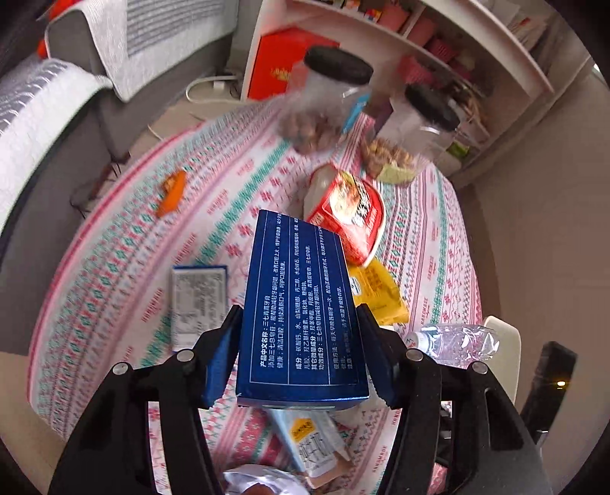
**Question:** Less than 300 mm from the camera: is that where the dark blue box at [299, 304] is? Return JSON.
**Answer:** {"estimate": true}

**Question:** How far is it from the dark blue box at [299, 304] over to the desk at [126, 267] in mm? Roughly is fine. Return JSON.
**Answer:** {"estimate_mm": 215}

**Question:** Tell me the distance from the viewpoint to the desk at [126, 267]. (in mm) Roughly is fine. Return JSON.
**Answer:** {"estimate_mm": 208}

**Question:** Check whether the distance from the camera to the spot at pixel [360, 85] is below 500 mm. Return JSON.
**Answer:** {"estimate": true}

**Question:** how far is it the spot at pixel [189, 201] to the spot at pixel [472, 215]
(in mm) Roughly is fine. Return JSON.
**Answer:** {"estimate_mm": 1097}

**Question:** What is the distance between the spot at pixel [360, 85] and the spot at pixel [158, 149], measured point to point in mm? Roughly is fine. Return JSON.
**Answer:** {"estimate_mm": 301}

**Question:** What is the distance between the camera and the spot at pixel [401, 393] in mm? Roughly is fine. Return JSON.
**Answer:** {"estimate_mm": 62}

**Question:** how far the spot at pixel [401, 393] from the spot at pixel [381, 438]
(in mm) Roughly is fine. Return JSON.
**Answer:** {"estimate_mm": 244}

